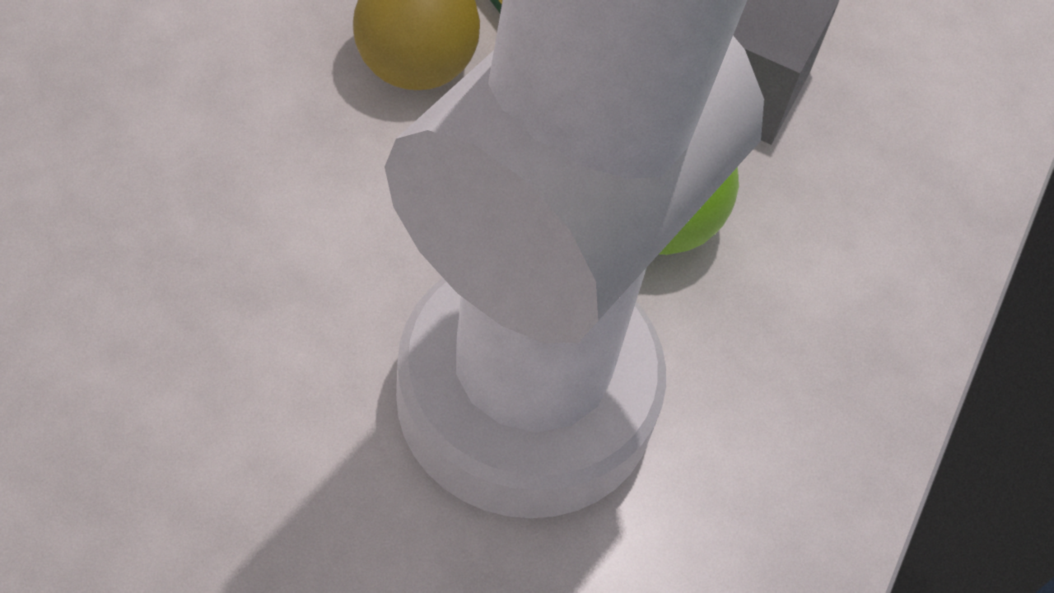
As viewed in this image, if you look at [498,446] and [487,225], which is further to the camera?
[498,446]

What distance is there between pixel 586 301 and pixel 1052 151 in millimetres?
362

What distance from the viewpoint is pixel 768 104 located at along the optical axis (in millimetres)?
631

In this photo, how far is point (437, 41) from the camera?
0.606 metres

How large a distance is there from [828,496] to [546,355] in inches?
6.09

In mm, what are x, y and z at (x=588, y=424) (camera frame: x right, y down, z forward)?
(23, 48, 528)

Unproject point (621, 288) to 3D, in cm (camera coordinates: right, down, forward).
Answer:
(2.7, -0.2, 40.2)

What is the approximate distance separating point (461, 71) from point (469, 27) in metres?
0.023

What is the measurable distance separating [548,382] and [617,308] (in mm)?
44

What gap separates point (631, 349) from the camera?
1.794 ft

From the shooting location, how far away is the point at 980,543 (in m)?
1.527

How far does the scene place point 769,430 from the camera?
574 mm

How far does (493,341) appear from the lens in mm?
481

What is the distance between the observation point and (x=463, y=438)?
0.520 metres

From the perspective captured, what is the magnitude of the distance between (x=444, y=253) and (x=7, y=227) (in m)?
0.249

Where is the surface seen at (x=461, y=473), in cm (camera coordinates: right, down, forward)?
(-2.4, 6.5, 52.2)

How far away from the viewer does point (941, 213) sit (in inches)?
25.18

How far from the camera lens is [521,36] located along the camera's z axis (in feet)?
1.173

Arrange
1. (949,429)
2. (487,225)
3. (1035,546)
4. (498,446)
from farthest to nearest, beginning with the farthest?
(1035,546) → (949,429) → (498,446) → (487,225)

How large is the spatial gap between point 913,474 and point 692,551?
0.327 feet

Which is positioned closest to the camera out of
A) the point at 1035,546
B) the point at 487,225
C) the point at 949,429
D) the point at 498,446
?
the point at 487,225

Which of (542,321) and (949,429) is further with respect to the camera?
(949,429)

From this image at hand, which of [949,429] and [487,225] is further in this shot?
[949,429]
